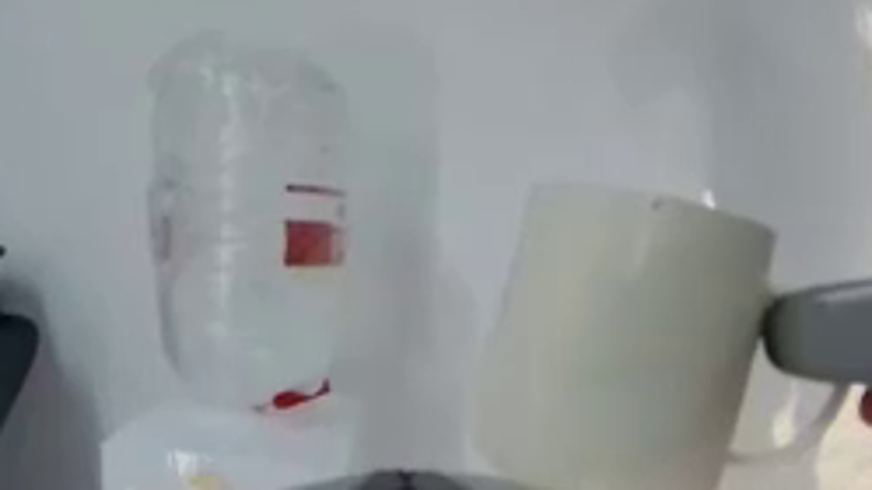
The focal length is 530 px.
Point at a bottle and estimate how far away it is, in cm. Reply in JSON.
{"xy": [246, 127], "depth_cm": 60.1}
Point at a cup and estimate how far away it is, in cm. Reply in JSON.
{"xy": [621, 351], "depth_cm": 12.4}
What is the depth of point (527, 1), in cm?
100.1
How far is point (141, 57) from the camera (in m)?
1.072
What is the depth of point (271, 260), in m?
0.603
